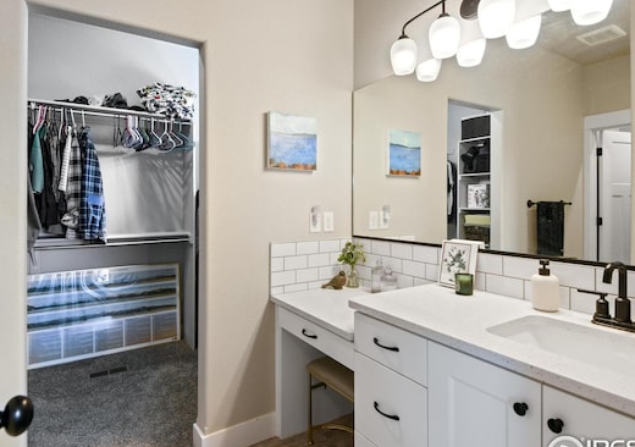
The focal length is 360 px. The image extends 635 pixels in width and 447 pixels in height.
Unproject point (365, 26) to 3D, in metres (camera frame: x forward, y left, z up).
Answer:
(2.18, -0.28, 1.16)

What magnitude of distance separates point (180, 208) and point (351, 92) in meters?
2.00

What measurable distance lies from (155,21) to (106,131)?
5.81ft

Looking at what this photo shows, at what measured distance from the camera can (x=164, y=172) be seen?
3.33 m

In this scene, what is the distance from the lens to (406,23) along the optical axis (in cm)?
194

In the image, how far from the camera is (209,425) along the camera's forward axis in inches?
68.2

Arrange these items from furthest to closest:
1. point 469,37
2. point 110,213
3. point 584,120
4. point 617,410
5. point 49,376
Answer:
point 110,213 > point 49,376 > point 469,37 > point 584,120 > point 617,410

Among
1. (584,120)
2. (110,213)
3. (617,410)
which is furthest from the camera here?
(110,213)

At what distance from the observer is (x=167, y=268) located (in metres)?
3.30

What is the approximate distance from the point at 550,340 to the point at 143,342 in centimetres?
311

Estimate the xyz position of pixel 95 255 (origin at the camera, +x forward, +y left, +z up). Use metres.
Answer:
(3.03, 1.92, -0.28)

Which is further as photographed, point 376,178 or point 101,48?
point 101,48

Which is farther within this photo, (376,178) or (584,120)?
(376,178)

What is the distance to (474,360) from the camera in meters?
0.97

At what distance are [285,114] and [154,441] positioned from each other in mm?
1890

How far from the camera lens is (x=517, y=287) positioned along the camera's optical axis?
1.47 metres

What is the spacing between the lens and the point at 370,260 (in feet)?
7.03

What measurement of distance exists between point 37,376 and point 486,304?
3.08 m

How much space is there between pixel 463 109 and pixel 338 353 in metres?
1.27

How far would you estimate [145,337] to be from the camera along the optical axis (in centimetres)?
315

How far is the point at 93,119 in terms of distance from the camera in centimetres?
282

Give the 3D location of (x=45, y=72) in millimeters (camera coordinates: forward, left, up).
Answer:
(2852, 2178, 1203)
